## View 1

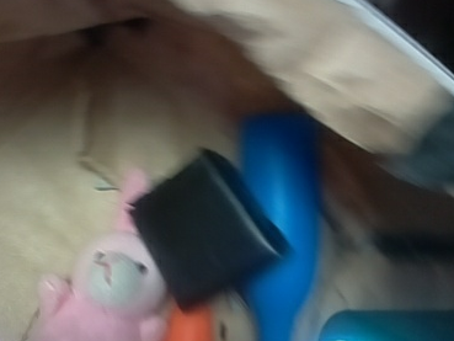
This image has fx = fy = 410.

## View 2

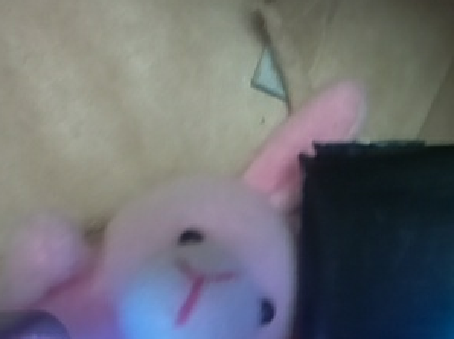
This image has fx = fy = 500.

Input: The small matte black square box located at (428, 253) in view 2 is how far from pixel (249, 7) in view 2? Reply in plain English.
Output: Close to 6 centimetres.
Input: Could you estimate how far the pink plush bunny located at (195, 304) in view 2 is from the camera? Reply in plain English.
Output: 7 centimetres, roughly.
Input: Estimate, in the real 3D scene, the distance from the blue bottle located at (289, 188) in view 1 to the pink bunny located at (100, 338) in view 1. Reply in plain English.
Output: Close to 9 centimetres.
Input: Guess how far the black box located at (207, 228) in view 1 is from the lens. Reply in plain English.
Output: The depth is 14 centimetres.
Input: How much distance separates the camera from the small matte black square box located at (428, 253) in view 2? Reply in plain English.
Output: Roughly 7 centimetres from the viewpoint.
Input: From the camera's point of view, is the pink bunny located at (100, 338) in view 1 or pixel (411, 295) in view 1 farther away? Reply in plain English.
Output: Pixel (411, 295) in view 1 is deeper.
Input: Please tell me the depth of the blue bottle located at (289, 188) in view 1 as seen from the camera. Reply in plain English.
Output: Maybe 16 centimetres.
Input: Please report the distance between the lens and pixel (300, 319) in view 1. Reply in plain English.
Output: Pixel (300, 319) in view 1 sits about 18 centimetres away.
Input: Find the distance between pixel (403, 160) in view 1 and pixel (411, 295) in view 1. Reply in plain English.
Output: About 8 centimetres apart.
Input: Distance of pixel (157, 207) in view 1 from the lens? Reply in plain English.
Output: That's 15 centimetres.
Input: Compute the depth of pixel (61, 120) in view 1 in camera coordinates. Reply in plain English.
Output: The camera is 18 centimetres from pixel (61, 120) in view 1.
